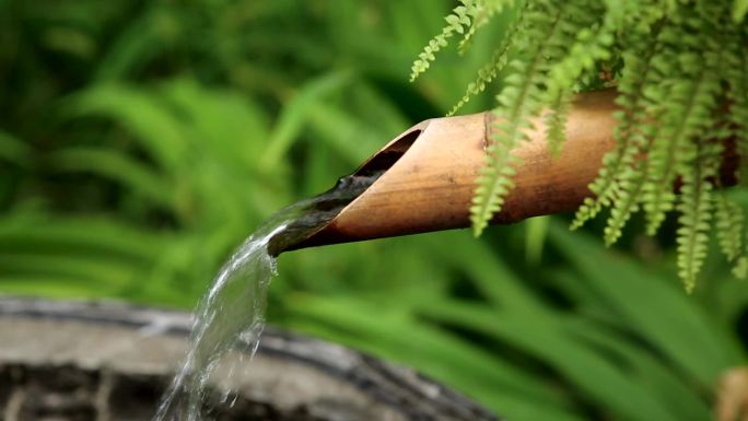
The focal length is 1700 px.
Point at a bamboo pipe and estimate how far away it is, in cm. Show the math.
Pixel: (457, 165)
Edges: (293, 247), (611, 136)
Size in the image = √((611 - 293)² + (247 - 136)²) = 337 px
Real size ≈ 24.1 cm
Depth = focal length × real size / size in the image = 1700 × 24.1 / 337 = 121.6 cm
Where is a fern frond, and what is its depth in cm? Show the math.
Pixel: (623, 140)
Edges: (606, 241), (645, 33)
Size in the image = √((645 - 606)² + (241 - 33)²) = 212 px
Real size ≈ 14.9 cm
Depth = focal length × real size / size in the image = 1700 × 14.9 / 212 = 119.5 cm
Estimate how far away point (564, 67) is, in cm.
117.1
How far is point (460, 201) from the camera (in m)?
1.22
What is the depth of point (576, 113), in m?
1.21
